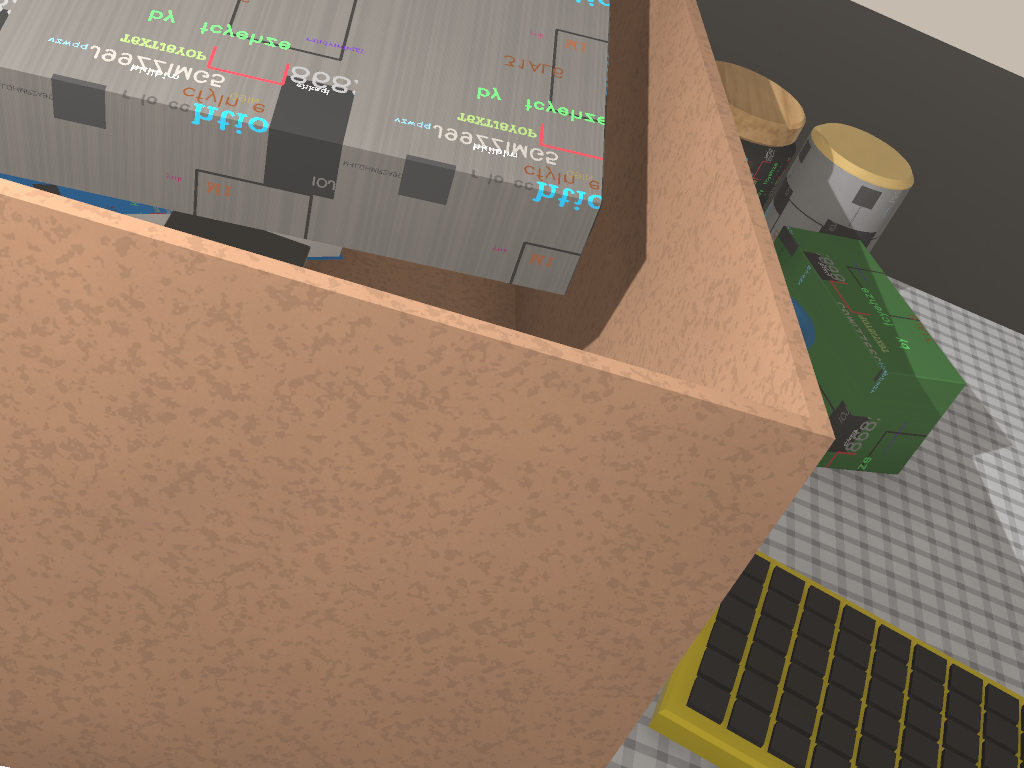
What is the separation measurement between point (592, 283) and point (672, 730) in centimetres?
20.0

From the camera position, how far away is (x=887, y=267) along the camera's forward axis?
3196mm

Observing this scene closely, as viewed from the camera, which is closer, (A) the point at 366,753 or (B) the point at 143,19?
(A) the point at 366,753

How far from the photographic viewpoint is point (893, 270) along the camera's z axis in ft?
10.481

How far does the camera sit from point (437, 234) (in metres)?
0.476

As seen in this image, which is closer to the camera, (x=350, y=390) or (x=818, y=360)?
(x=350, y=390)

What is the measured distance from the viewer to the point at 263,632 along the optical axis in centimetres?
36.9

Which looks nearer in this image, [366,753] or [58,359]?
[58,359]

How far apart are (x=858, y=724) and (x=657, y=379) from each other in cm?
30.0

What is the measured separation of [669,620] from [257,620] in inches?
4.77

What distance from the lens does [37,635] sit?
0.369 m

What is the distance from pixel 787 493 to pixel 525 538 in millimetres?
72

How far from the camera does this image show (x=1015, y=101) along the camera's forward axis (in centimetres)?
475.9

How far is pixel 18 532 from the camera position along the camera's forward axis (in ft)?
1.124

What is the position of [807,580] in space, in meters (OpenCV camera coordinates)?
(0.145, 0.096, 0.609)

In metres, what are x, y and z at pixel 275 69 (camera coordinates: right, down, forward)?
(-0.088, -0.116, 0.460)

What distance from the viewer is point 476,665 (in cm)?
37.9

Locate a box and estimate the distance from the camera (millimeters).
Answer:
(866,353), 682 millimeters
